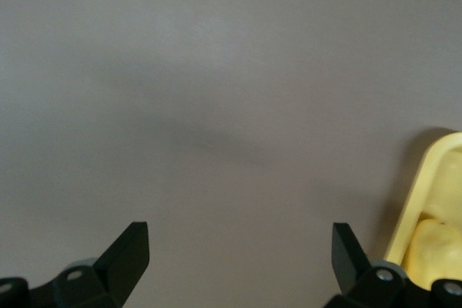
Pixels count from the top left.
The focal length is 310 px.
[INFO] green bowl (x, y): no green bowl visible
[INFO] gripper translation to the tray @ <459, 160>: right by 21.4 cm; up by 1.1 cm; forward by 15.6 cm
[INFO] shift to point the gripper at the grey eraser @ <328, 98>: grey eraser not found
